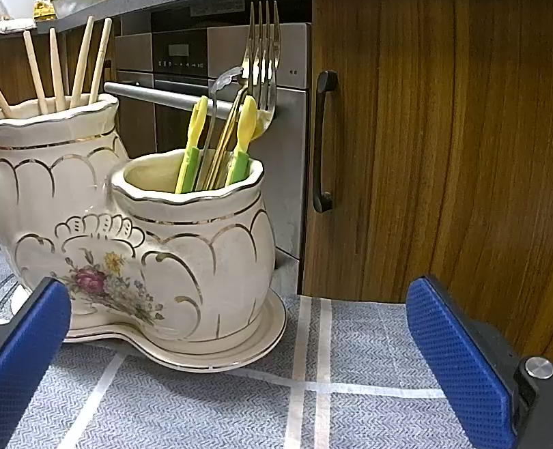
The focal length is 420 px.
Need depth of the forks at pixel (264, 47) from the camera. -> roughly 25.3 cm
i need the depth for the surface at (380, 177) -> roughly 40.6 cm
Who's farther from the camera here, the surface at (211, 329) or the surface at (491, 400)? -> the surface at (211, 329)
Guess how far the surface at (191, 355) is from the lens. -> roughly 22.3 cm
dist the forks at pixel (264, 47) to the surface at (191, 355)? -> roughly 19.3 cm
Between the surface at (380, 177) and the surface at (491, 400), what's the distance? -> roughly 35.2 cm
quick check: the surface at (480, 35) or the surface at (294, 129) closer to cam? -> the surface at (480, 35)
